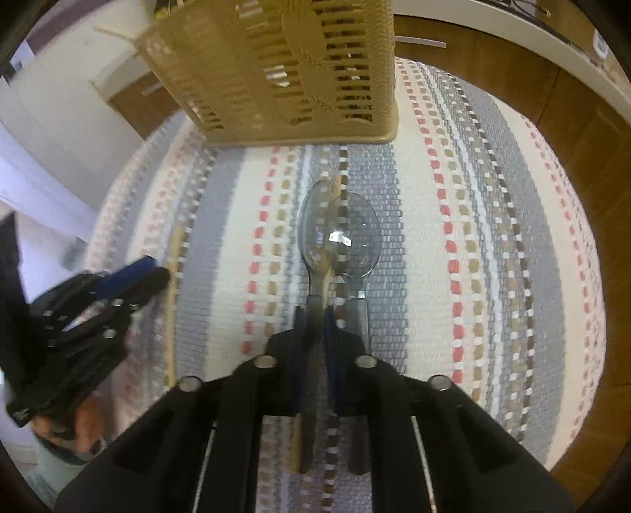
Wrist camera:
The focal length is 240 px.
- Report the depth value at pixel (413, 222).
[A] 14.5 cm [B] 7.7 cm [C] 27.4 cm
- [A]
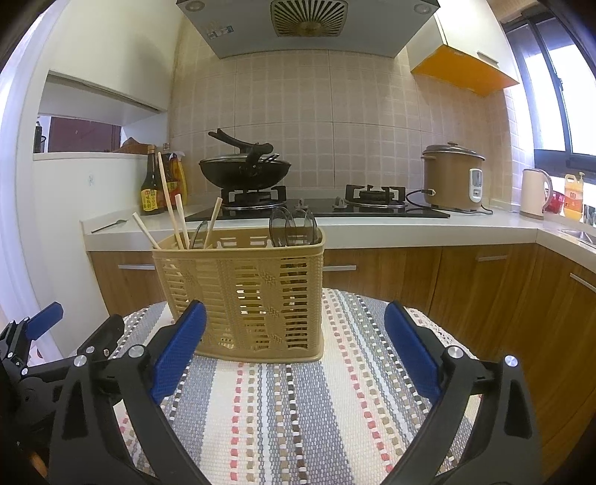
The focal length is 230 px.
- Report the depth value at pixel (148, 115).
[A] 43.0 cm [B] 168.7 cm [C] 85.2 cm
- [C]
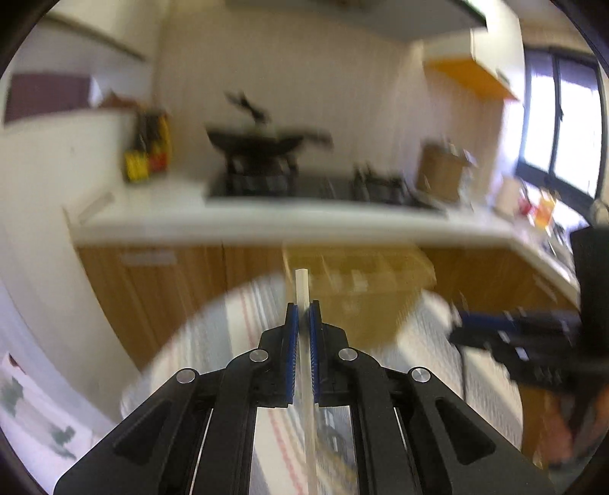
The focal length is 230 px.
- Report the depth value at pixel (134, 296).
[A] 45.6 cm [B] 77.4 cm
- [A]
